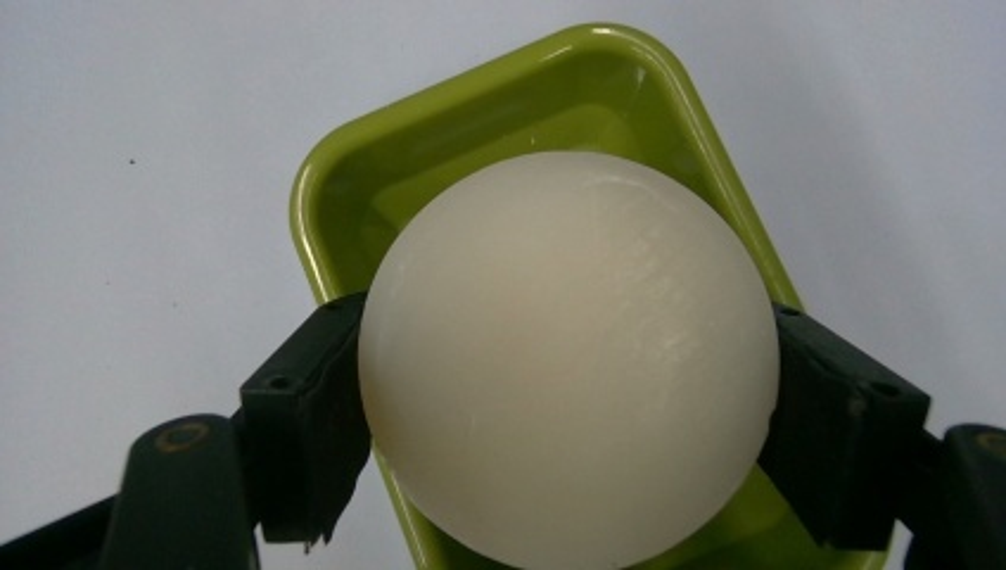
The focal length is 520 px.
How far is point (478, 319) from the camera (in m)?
0.072
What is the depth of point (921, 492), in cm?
6.4
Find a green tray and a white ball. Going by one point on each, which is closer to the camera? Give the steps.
Green tray: pixel (591, 91), depth ≈ 12.2 cm
White ball: pixel (570, 350), depth ≈ 7.1 cm
Depths: 7.1 < 12.2
Closer: white ball
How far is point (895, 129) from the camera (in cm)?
14.0
